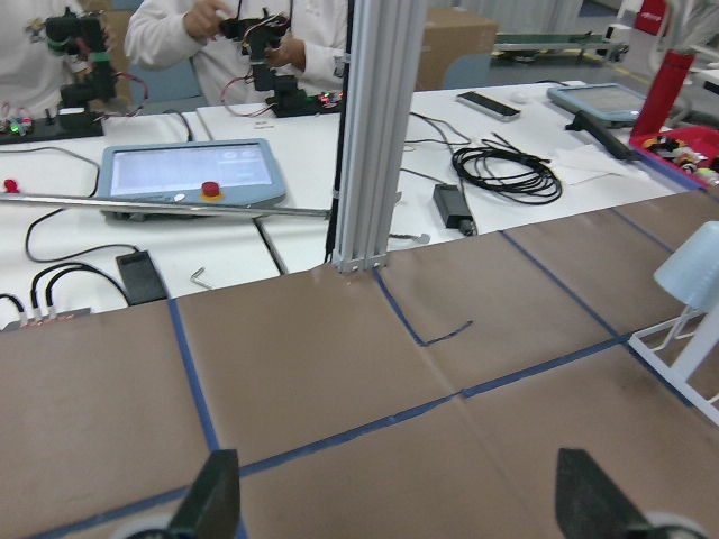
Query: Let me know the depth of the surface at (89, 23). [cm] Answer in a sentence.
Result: The camera sees the surface at (89, 23) at a depth of 95.1 centimetres.
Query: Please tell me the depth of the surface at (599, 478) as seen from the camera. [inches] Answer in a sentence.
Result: The surface at (599, 478) sits 4.9 inches from the camera.
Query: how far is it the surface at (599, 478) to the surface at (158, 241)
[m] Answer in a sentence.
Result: The direct distance between the surface at (599, 478) and the surface at (158, 241) works out to 0.758 metres.
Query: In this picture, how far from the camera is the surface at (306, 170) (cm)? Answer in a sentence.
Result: From where the picture was taken, the surface at (306, 170) is about 100.6 centimetres away.
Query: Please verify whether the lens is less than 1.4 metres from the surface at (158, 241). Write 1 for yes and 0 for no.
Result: 1
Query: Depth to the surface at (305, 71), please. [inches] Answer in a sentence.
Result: The distance between the lens and the surface at (305, 71) is 54.6 inches.
